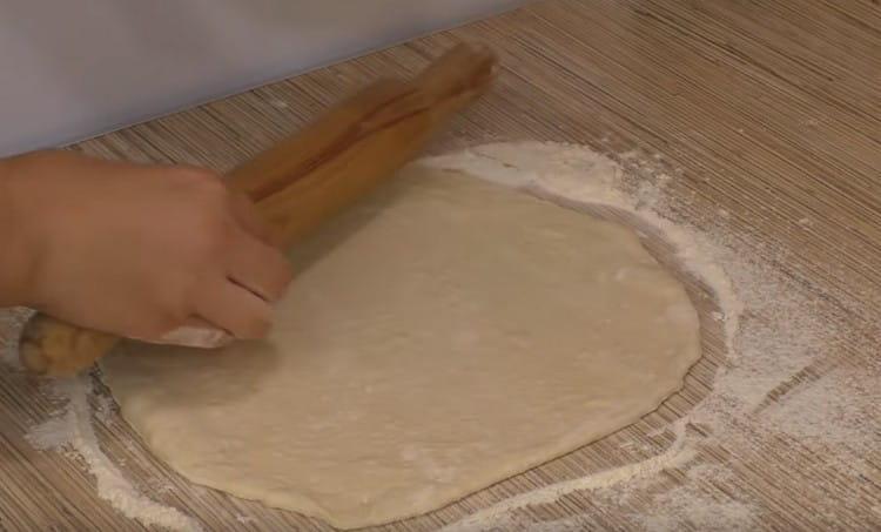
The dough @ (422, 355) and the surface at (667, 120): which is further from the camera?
The surface at (667, 120)
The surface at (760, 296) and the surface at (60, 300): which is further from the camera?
The surface at (760, 296)
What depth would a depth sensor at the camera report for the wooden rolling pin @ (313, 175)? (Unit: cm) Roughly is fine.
112 cm
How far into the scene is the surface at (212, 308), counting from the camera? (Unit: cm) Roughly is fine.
100 cm
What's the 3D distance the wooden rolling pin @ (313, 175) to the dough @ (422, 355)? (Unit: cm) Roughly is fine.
12 cm
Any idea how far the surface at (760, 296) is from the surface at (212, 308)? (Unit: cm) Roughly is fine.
33 cm
